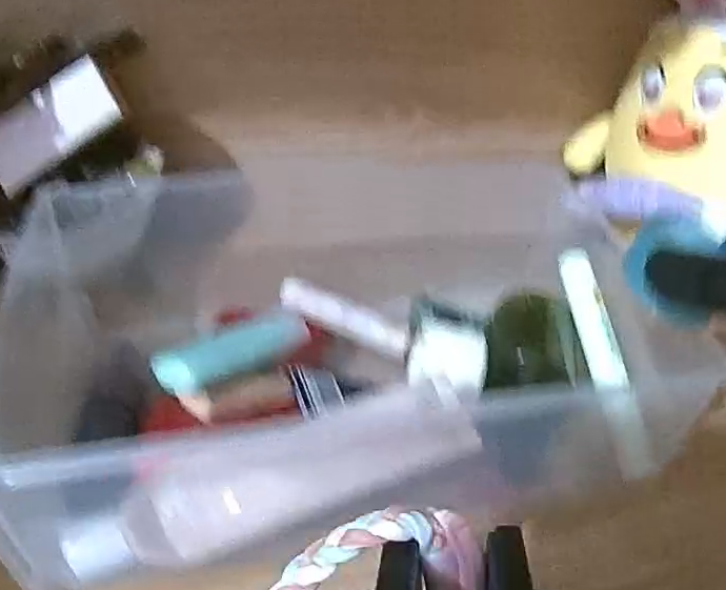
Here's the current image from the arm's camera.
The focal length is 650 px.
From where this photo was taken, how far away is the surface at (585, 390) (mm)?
Approximately 190 millimeters

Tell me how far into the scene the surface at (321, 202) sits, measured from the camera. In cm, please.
Approximately 30.6 centimeters

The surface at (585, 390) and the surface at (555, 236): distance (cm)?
Approximately 15.3 centimeters

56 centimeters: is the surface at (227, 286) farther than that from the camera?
No

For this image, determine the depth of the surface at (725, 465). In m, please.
Approximately 0.264 meters

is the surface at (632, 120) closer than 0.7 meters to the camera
Yes

